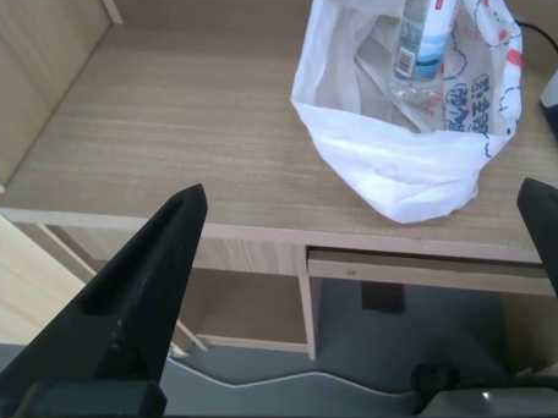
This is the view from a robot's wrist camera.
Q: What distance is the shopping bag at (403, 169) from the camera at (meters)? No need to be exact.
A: 0.36 meters
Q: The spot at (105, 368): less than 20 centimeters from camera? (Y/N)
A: Y
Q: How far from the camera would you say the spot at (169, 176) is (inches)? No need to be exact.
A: 17 inches
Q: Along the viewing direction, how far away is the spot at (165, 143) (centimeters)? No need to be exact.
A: 47 centimeters
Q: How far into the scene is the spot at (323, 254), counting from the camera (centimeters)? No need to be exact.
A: 48 centimeters
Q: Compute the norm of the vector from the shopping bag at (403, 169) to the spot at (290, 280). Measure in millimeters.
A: 664 millimeters
